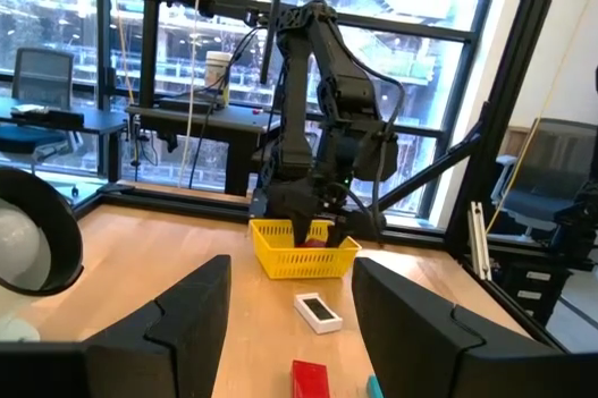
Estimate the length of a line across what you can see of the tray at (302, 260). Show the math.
Actual size ≈ 15.3 cm
Opposite edges: (255, 248), (357, 251)
Size in the image = sqrt((357 - 255)^2 + (251 - 248)^2) = 102 px
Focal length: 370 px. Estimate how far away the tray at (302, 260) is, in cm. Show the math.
Depth = focal length * actual size / size in the image = 370 * 15.3 / 102 = 55.5 cm
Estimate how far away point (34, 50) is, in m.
2.82
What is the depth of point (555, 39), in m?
2.61
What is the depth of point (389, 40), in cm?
324.2
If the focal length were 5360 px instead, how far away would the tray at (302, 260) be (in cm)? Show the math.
Depth = focal length * actual size / size in the image = 5360 * 15.3 / 102 = 804.0 cm
